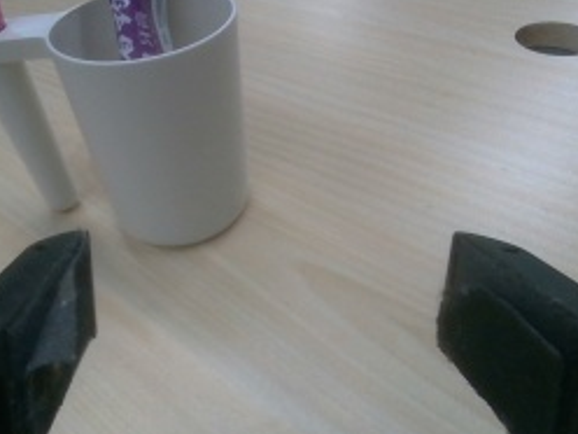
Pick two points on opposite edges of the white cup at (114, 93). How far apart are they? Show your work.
Actual size ~ 11.2 cm
Edges: (90, 1), (155, 244)
Size in the image = sqrt((155 - 90)**2 + (244 - 1)**2) = 252 px
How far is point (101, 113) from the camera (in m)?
0.192
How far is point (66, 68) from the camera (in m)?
0.189
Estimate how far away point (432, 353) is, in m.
0.190
